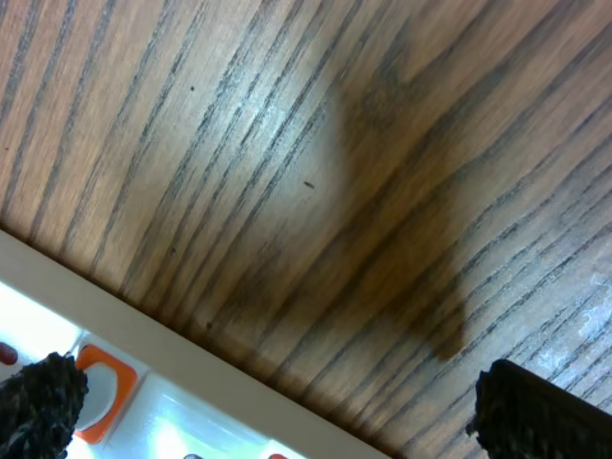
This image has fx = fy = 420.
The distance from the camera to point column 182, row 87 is 10 cm.
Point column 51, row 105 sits 10 cm from the camera.
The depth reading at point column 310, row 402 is 12 cm.
